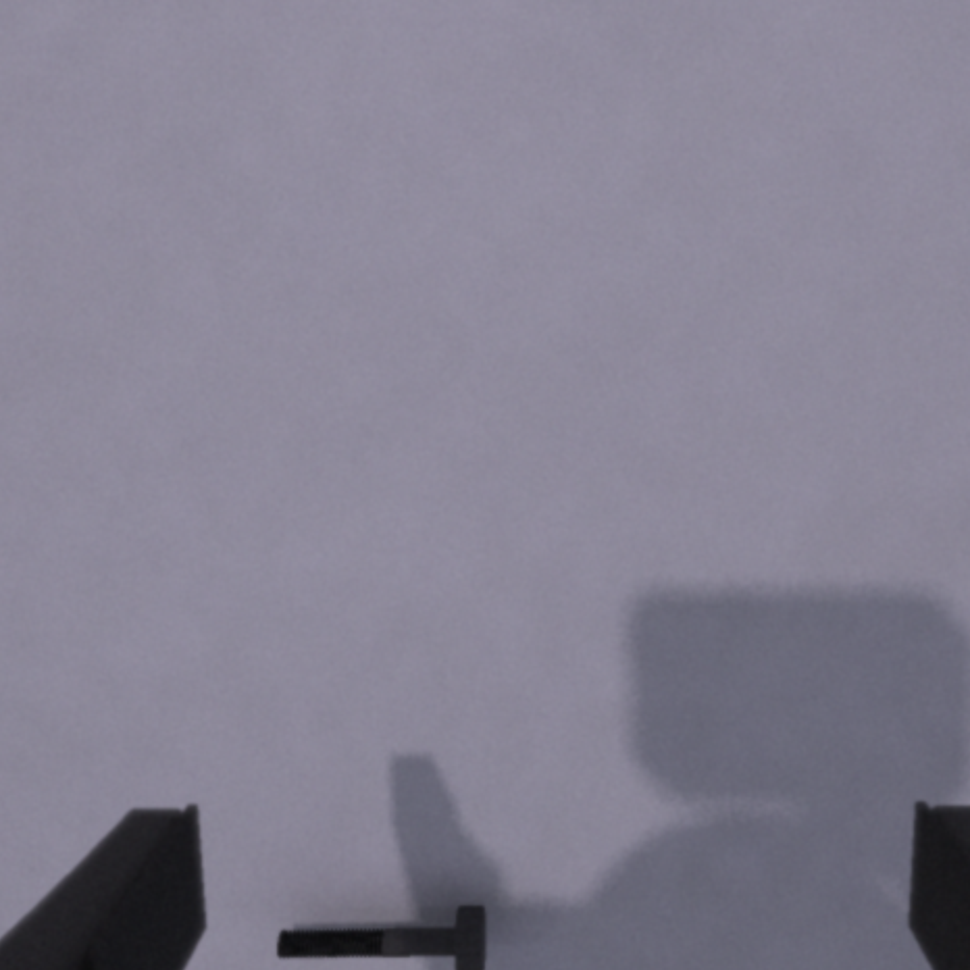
| Vertical gripper aim correction toward the bolt seen at <398, 941> (wrist cam) | Down |
| Vertical gripper aim correction toward the spot at <448, 925> (wrist cam) | Down |
| Vertical gripper aim correction toward the spot at <511, 55> (wrist cam) | Up |
| Vertical gripper aim correction toward the spot at <592, 519> (wrist cam) | Up |
| end effector lateral offset to the bolt seen at <398, 941> | 2.9 centimeters left |
